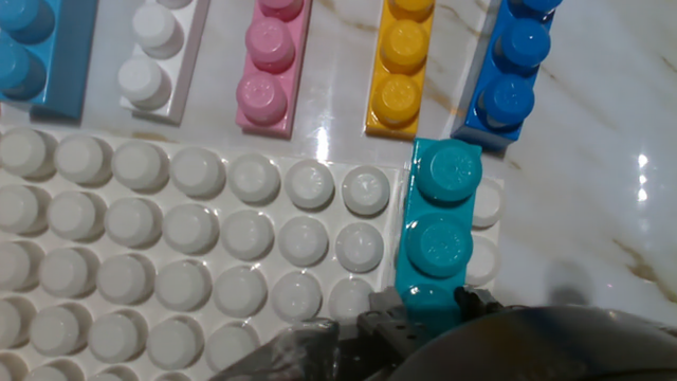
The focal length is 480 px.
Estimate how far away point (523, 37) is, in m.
0.25
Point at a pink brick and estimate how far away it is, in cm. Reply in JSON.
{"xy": [278, 28], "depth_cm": 27.1}
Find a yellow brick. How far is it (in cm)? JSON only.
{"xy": [398, 78], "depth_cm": 26.9}
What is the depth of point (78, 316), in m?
0.26
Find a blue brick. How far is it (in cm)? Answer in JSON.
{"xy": [504, 100], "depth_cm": 24.9}
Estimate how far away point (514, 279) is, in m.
0.30
